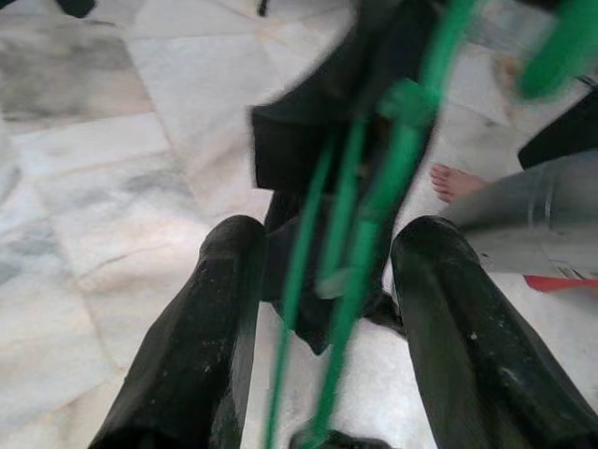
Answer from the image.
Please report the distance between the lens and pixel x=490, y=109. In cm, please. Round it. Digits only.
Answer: 103
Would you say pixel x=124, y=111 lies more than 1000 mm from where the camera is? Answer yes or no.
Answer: No
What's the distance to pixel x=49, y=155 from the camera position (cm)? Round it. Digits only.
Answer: 80
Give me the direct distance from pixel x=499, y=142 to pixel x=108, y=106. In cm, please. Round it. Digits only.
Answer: 98
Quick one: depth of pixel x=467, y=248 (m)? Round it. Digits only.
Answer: 0.09
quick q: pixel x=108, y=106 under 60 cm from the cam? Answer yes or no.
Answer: No
